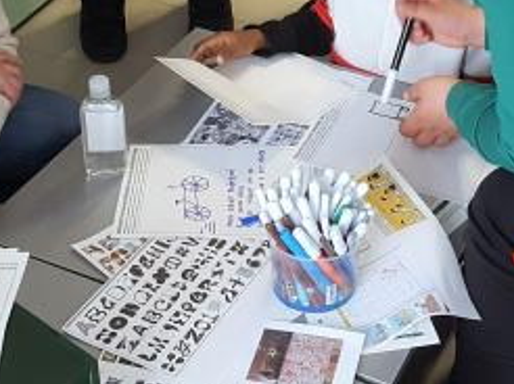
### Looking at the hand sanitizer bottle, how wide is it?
5 cm

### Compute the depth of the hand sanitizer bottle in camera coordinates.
253 cm

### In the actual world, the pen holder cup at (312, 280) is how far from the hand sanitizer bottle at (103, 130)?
42 cm

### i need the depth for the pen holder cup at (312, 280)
223 cm

